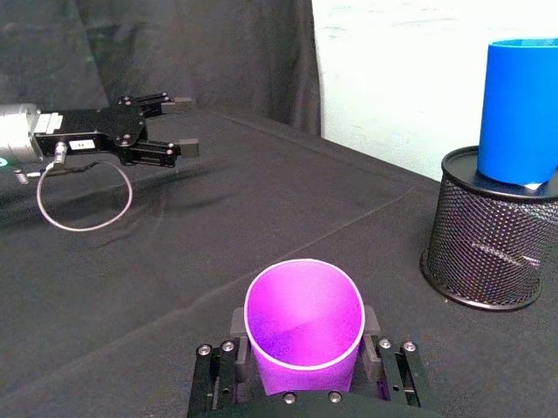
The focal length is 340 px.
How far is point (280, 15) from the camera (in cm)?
82.8
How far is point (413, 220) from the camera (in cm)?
36.0
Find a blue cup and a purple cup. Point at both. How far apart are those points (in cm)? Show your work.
Blue cup: pixel (518, 148), depth ≈ 20.7 cm
Purple cup: pixel (302, 306), depth ≈ 17.5 cm
Offset in the image plane ≈ 15.9 cm
Depth offset = 20.7 - 17.5 = 3.2 cm
Straight-line distance = sqrt(offset in the image plane^2 + depth offset^2) = sqrt(15.9^2 + 3.2^2) = 16.2 cm
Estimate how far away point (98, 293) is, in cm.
29.7
